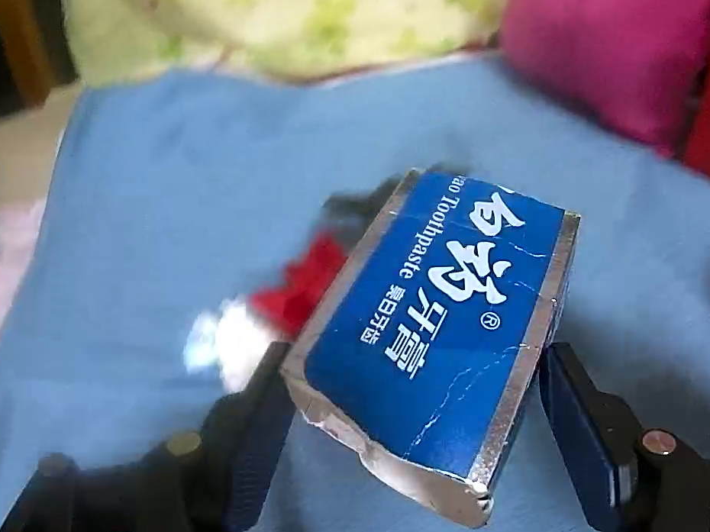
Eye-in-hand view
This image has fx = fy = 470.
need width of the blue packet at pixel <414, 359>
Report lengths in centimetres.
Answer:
Somewhere near 5.7 centimetres.
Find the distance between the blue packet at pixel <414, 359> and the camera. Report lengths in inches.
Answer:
It's 4.2 inches away.
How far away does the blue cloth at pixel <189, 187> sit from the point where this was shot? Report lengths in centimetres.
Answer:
Approximately 49.5 centimetres.
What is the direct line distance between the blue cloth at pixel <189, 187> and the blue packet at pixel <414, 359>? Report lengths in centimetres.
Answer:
It's about 47.6 centimetres.
